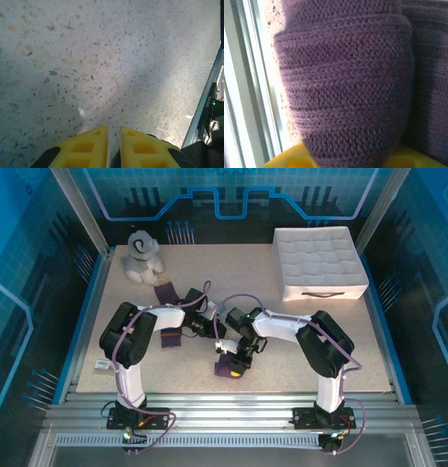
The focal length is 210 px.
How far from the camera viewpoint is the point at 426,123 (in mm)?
72

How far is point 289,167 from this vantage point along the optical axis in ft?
0.234

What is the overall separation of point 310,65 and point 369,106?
2.0 centimetres

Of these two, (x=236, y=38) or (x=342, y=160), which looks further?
(x=236, y=38)

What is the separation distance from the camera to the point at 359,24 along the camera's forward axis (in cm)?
5.4

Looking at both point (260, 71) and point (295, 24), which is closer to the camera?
point (295, 24)

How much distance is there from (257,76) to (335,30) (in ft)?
0.415

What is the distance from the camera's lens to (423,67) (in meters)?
0.073

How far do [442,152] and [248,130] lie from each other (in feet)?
0.483

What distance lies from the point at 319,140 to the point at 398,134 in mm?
24

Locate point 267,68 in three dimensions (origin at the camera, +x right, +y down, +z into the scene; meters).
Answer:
(-0.049, -0.012, 0.152)

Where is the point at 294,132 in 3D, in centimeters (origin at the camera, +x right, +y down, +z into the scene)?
(-2.7, 3.2, 13.9)

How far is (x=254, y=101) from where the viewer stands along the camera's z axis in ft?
0.564

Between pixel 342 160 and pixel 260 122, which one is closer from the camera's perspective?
pixel 342 160

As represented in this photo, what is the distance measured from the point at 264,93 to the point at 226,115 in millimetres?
45

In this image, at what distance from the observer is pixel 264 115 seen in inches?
6.72

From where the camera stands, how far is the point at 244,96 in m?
0.167

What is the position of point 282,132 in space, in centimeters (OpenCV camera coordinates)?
(-3.8, 3.5, 15.4)

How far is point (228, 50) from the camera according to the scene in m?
0.160

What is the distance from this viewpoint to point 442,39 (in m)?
0.071

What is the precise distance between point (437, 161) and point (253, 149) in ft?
0.481
